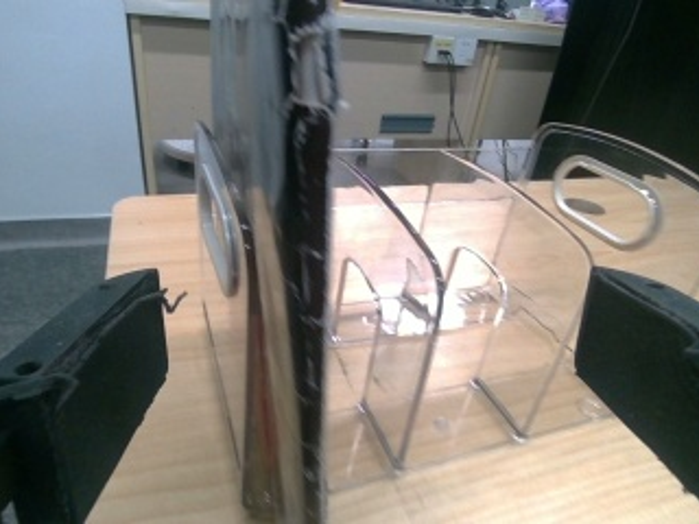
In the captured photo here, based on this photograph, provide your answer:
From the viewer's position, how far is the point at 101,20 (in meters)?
1.227

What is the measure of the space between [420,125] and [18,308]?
4.590 ft

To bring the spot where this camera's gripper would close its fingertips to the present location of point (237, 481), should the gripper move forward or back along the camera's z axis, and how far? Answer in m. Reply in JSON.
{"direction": "forward", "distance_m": 0.123}

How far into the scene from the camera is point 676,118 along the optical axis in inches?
60.57

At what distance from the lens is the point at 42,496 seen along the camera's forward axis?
5.8cm

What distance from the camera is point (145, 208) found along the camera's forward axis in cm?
45.9

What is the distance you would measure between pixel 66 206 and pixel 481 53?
147.9 cm

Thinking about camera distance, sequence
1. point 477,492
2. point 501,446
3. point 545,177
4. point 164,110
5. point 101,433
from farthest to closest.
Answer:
point 164,110, point 545,177, point 501,446, point 477,492, point 101,433

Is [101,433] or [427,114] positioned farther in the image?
[427,114]

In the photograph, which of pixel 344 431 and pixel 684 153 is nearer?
pixel 344 431

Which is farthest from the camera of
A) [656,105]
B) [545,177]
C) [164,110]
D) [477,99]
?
[477,99]

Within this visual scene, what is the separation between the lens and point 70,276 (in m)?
1.336

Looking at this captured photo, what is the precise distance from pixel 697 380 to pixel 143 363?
89 millimetres

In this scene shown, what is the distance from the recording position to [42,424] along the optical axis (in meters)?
0.056

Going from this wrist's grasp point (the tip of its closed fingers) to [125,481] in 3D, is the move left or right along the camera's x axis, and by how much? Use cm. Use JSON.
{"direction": "left", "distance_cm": 11.4}

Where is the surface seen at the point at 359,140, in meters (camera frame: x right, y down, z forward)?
(0.032, -0.430, 1.687)

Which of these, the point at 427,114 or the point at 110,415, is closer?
the point at 110,415

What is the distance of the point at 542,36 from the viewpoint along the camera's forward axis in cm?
169.2

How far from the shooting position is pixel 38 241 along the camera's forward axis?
57.36 inches

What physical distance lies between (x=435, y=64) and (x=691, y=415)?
1.721 m

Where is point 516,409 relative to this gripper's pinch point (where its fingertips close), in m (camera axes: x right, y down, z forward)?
(0.100, 0.083, 0.183)

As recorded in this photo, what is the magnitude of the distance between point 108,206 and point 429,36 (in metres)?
1.187

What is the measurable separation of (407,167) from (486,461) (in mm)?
187

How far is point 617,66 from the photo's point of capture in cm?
148.0

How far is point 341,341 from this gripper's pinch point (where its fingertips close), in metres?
0.218

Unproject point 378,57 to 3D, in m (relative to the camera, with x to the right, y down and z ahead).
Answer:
(0.094, -0.666, 1.550)

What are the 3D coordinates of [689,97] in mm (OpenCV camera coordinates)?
(1026, -500, 1494)
